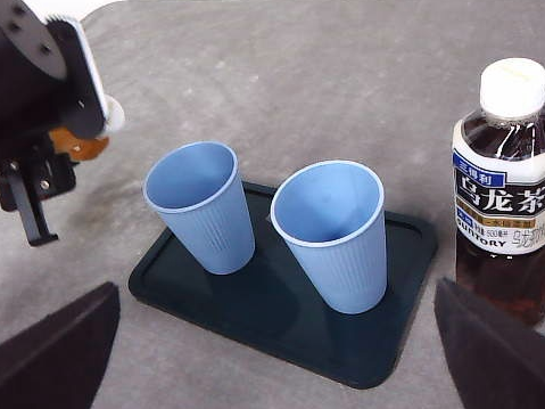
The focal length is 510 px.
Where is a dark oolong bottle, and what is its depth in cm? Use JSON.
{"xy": [511, 146], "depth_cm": 26.8}
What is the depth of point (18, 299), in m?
0.53
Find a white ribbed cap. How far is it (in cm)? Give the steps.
Pixel: (513, 81)
Edge pixels: (513, 58), (513, 119)
Size in the image = 119 - 58 = 61 px
Physical size ~ 3.3 cm
Distance = focal length * physical size / size in the image = 510 * 3.3 / 61 = 27.6 cm
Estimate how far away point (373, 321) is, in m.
0.41
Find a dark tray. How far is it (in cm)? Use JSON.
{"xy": [265, 305], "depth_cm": 44.4}
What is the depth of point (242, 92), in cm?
69.5
